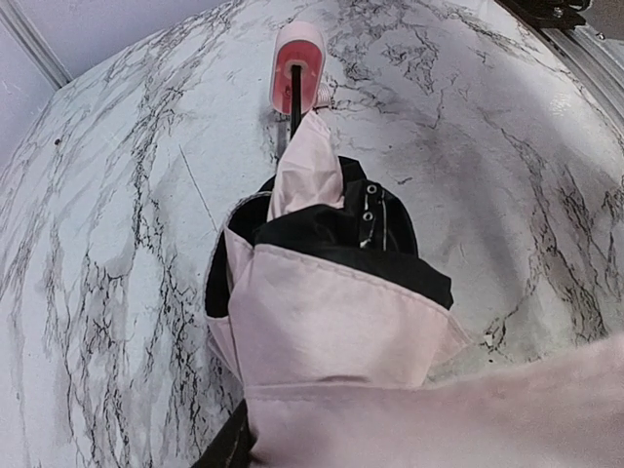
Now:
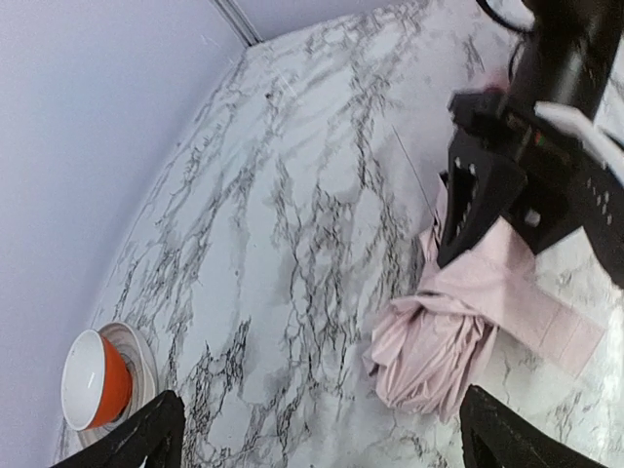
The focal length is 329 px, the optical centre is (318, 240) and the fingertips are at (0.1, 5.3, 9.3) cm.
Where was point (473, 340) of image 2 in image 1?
out of view
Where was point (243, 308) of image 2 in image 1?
[31, 449]
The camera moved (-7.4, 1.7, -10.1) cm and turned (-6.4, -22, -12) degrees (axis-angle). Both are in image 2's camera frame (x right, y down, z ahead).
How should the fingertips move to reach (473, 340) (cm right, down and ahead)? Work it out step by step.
In image 1: out of view, so can't triangulate
Estimated depth ≈ 15.8 cm
Right of the camera ≈ 8.3 cm
Down from the camera ≈ 5.4 cm
From the fingertips = (right, down, depth) − fingertips = (8.3, 5.4, 15.8) − (0.1, 5.3, 9.3) = (8.2, 0.1, 6.5) cm
Would closing now pinch that exact spot? no
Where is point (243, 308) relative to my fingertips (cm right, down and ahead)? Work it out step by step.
In image 1: (31, 449)
Lens distortion: too large to triangulate
Estimated depth ≈ 30.5 cm
Right of the camera ≈ -7.2 cm
Down from the camera ≈ 6.5 cm
From the fingertips = (right, down, depth) − fingertips = (-7.2, 6.5, 30.5) − (0.1, 5.3, 9.3) = (-7.3, 1.2, 21.2) cm
Would closing now pinch that exact spot? no
